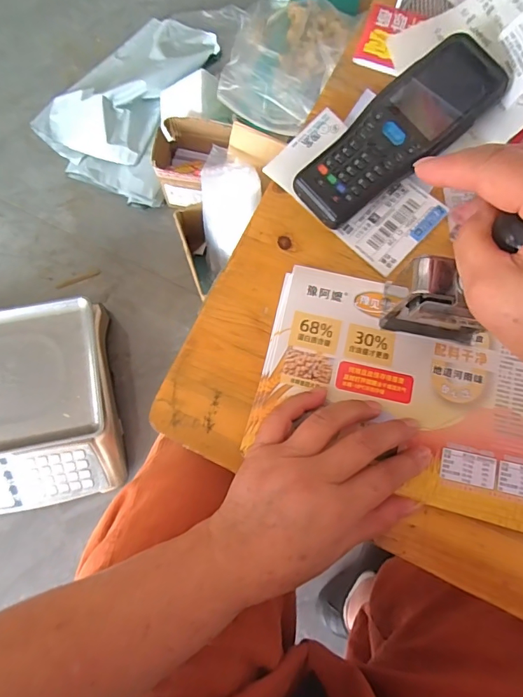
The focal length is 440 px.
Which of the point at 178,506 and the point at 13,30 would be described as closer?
the point at 178,506

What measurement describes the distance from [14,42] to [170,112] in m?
0.51

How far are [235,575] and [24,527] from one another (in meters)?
0.68

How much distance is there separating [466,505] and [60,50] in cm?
123.2

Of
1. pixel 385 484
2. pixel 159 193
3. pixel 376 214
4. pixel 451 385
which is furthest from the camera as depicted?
pixel 159 193

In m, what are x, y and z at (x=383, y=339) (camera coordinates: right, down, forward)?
(0.089, -0.007, 0.318)

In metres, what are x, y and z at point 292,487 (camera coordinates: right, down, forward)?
(0.019, 0.082, 0.259)

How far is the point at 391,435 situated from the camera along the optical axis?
10.79 inches

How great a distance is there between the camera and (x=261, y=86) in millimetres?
711

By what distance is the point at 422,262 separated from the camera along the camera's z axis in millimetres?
263

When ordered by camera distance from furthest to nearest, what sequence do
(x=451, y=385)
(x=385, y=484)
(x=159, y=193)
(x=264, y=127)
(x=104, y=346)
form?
1. (x=159, y=193)
2. (x=104, y=346)
3. (x=264, y=127)
4. (x=451, y=385)
5. (x=385, y=484)

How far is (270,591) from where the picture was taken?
0.853 ft

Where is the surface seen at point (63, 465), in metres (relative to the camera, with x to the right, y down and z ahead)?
(-0.340, 0.201, 0.752)

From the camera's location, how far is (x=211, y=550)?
0.885 feet

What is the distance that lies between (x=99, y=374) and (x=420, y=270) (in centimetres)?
62.4

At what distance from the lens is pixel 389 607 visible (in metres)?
0.49

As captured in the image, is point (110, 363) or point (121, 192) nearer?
point (110, 363)

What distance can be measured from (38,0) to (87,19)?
144 mm

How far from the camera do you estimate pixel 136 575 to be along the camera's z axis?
0.27 m

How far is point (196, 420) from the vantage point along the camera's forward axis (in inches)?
12.32

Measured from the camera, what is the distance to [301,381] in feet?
1.02

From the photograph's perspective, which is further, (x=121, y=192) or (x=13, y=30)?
(x=13, y=30)

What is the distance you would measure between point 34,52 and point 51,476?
95.8 centimetres
